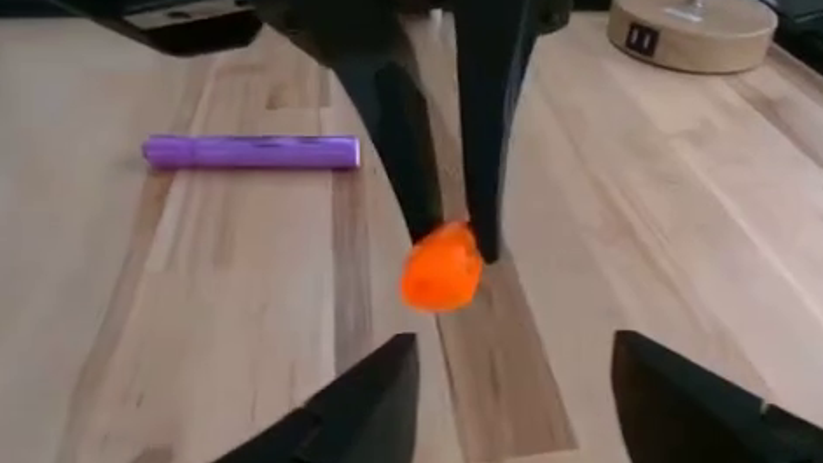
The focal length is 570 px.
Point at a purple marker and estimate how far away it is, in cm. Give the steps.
Pixel: (172, 152)
Edge pixels: (144, 152), (359, 152)
Size in pixels = 359 - 144 = 215 px
Real size: about 12.0 cm
Distance = focal length * real size / size in pixels = 570 * 12.0 / 215 = 31.8 cm
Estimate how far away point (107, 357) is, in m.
0.228
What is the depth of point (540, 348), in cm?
24.4
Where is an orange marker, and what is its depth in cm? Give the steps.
Pixel: (441, 282)
Edge pixels: (408, 259), (480, 273)
Size in pixels = sqrt((480 - 408)^2 + (273 - 259)^2) = 73 px
Real size: about 1.5 cm
Distance = focal length * real size / size in pixels = 570 * 1.5 / 73 = 11.7 cm
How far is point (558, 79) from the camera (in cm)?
43.9
